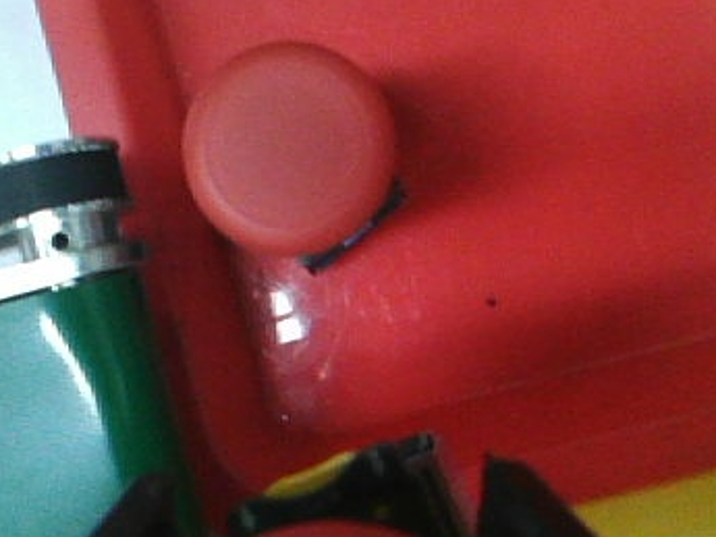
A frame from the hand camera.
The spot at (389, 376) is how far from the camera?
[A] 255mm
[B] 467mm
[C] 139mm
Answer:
A
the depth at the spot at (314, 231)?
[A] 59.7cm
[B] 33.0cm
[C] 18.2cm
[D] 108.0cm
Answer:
C
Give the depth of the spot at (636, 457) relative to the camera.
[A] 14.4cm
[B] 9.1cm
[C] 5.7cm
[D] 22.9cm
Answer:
D
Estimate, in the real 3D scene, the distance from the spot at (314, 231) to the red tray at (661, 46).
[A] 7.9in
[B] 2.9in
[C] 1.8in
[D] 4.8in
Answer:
D
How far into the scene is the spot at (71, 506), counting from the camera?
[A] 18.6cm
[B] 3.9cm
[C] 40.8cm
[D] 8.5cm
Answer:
A
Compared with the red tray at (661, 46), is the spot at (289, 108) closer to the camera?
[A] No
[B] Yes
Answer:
B
